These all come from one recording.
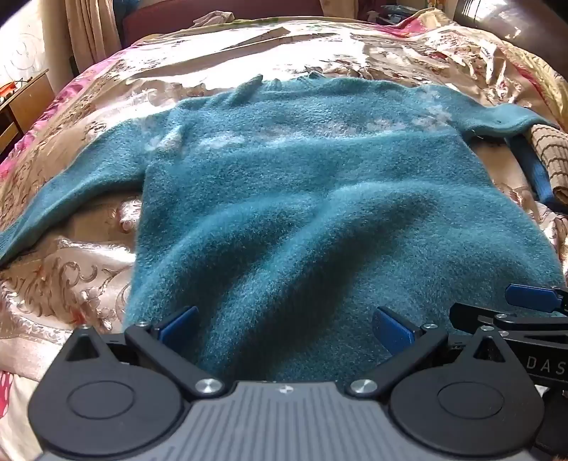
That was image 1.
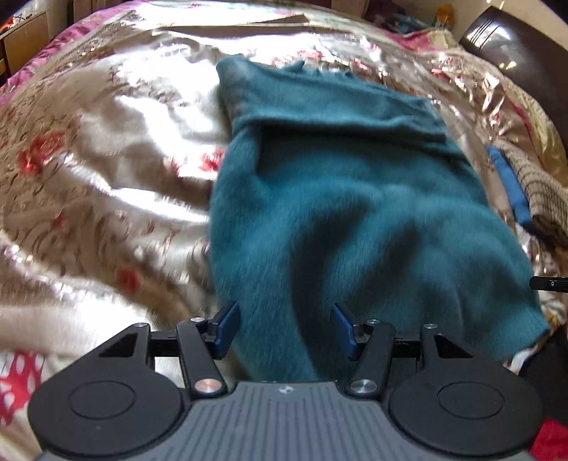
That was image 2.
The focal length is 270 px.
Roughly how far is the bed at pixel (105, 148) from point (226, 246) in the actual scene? About 0.183 meters apart.
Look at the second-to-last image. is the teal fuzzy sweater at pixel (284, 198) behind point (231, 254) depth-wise yes
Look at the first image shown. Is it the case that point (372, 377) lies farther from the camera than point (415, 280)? no
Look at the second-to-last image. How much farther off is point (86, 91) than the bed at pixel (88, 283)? by 0.353 meters
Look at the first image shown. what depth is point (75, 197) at 0.229 meters.
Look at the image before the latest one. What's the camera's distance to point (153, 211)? Roughly 0.220 meters from the viewpoint.
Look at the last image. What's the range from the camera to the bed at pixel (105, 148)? The bed at pixel (105, 148) sits about 0.218 meters away.
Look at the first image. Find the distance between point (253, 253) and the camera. 0.193 meters from the camera.
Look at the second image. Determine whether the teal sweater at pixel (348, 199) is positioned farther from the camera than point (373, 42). no
